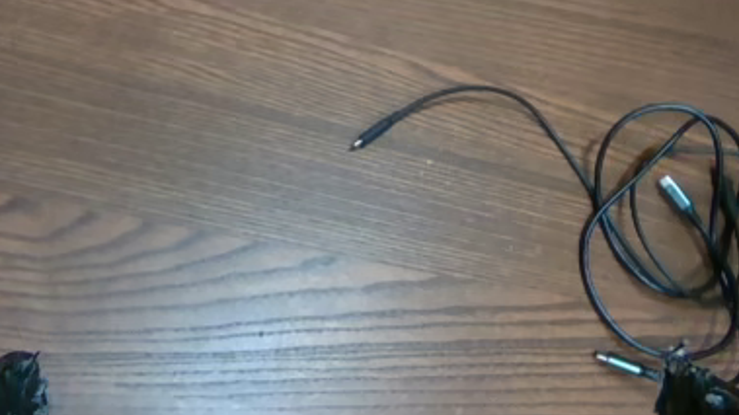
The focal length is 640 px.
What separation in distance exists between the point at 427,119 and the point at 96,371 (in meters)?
0.264

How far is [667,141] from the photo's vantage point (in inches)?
20.56

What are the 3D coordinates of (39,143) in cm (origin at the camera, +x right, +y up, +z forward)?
(-18.8, 3.7, 35.6)

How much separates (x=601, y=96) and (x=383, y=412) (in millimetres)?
314

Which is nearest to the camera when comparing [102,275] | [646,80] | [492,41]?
[102,275]

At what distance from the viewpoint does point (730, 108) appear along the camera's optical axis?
567mm

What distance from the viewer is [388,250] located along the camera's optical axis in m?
0.407

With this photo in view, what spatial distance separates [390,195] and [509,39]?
18.3 centimetres

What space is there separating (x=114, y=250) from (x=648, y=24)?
49.3 centimetres

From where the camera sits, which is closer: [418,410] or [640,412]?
[418,410]

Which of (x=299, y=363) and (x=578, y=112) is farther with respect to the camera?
(x=578, y=112)

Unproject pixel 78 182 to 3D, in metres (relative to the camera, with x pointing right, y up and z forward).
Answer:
(-0.165, 0.015, 0.356)

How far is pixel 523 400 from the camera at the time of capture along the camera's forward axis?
0.403 meters

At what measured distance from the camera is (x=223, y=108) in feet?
1.316

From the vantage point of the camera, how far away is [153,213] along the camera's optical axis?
0.365 meters

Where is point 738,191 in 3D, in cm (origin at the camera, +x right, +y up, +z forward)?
(30.9, 1.4, 53.1)

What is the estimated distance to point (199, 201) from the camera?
37.6cm

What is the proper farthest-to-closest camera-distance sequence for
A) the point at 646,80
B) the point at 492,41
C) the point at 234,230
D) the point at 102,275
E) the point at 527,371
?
the point at 646,80 → the point at 492,41 → the point at 527,371 → the point at 234,230 → the point at 102,275

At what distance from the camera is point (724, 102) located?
0.567 meters

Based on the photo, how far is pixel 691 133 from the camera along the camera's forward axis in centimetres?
53.8

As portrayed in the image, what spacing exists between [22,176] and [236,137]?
4.84 inches

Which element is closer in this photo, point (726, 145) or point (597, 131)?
point (597, 131)

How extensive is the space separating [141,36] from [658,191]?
401 mm
